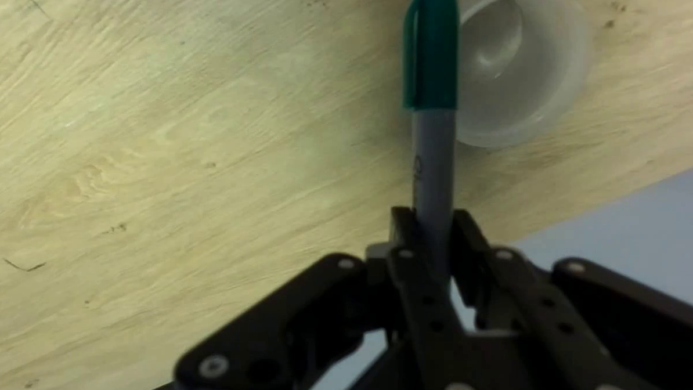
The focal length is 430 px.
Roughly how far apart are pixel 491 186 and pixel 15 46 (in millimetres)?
445

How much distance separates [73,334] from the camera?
538 millimetres

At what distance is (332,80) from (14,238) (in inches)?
14.44

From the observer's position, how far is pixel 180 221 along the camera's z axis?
443mm

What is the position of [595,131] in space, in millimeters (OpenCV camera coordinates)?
(252, -64, 433)

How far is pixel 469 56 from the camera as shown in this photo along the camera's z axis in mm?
367

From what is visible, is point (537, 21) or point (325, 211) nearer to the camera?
point (537, 21)

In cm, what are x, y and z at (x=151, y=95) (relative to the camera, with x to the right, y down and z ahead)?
(-16.5, -8.4, 36.0)

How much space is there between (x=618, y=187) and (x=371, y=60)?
0.328m

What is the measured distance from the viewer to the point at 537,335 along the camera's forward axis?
3.45 inches

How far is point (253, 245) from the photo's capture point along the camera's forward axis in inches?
18.66

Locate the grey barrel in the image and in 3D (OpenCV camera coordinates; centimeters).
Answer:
(434, 163), at (3.2, -1.1, 15.4)

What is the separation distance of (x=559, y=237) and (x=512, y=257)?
45.3cm

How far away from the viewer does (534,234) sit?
0.515 m

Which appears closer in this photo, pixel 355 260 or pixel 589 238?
pixel 355 260

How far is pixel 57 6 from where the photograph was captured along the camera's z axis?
1.029 feet

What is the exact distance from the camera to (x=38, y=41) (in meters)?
0.327

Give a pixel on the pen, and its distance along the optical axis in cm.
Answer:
[434,134], 15.3 cm

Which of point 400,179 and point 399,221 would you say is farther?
point 400,179
